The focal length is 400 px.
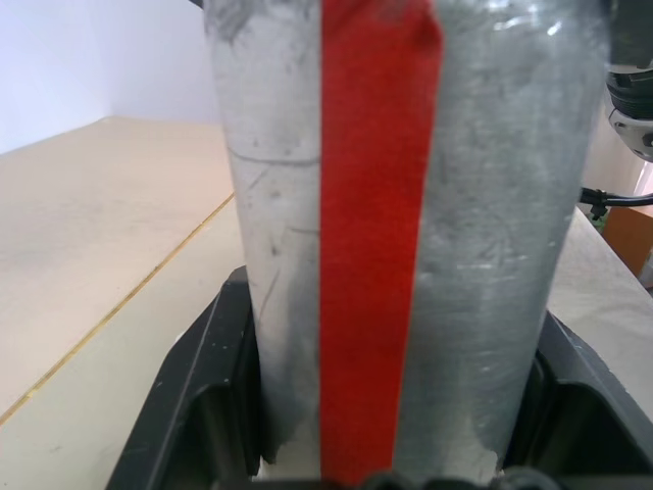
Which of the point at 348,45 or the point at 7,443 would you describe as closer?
the point at 348,45

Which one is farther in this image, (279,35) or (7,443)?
(7,443)

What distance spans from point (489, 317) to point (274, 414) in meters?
0.04

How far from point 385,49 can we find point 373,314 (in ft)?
0.11

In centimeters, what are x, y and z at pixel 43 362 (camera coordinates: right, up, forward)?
(-16.4, -6.7, 22.9)

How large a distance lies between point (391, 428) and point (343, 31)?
5.5 cm

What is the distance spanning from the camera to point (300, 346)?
56 millimetres

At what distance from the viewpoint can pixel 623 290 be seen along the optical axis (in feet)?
0.94

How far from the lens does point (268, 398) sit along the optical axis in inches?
2.52

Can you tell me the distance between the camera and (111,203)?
0.40m

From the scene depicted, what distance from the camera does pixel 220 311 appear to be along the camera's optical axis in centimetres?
6.8

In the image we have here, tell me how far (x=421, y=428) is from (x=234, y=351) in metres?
0.03

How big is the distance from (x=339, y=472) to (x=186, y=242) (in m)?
0.31

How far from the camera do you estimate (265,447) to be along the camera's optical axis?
2.71 inches

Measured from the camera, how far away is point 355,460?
2.39 inches

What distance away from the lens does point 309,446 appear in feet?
0.20

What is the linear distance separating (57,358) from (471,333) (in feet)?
0.84

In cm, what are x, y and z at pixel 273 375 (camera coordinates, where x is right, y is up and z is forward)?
(-0.8, -1.9, 6.1)

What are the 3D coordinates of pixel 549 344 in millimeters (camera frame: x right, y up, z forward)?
(35, -15, 63)

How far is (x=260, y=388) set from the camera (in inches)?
2.61
